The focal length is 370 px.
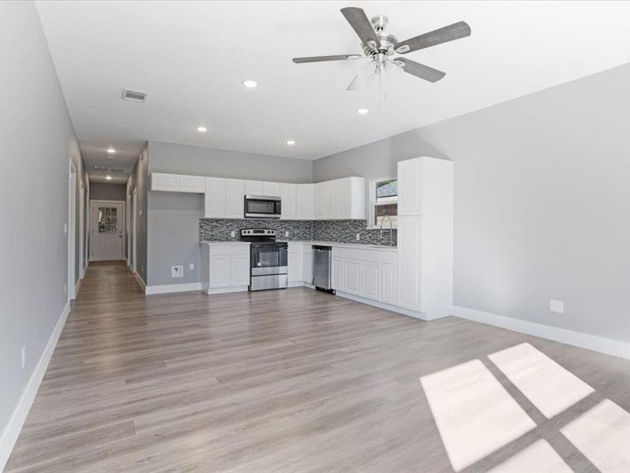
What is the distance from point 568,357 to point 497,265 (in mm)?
1340

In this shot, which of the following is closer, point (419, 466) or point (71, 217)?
point (419, 466)

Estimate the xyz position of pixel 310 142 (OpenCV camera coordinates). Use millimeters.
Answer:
(-77, -1640, 6464)

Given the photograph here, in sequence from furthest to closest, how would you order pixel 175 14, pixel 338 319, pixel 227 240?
pixel 227 240
pixel 338 319
pixel 175 14

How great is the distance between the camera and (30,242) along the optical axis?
2520mm

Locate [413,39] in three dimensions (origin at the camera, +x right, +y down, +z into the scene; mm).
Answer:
(652, -1298, 2457)

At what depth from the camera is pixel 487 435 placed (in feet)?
7.03

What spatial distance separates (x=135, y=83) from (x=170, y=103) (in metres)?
0.61

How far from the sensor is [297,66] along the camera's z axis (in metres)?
3.50

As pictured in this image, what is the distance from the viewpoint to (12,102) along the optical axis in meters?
2.01

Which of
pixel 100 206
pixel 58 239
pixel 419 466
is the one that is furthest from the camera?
pixel 100 206

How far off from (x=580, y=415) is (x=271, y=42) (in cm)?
349

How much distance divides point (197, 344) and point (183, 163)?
13.2 ft

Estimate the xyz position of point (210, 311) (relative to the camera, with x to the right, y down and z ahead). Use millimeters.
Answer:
(-1445, 1041, 5116)

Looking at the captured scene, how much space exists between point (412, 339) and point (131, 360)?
2.75 m

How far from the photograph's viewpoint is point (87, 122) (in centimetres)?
536

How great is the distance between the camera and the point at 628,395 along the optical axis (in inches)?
105

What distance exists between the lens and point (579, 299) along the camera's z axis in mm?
3810

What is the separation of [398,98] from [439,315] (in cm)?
282

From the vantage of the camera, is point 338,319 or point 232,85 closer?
point 232,85

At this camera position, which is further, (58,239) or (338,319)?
(338,319)

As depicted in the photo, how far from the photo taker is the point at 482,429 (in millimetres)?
2207

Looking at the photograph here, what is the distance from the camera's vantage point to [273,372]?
3.01 metres
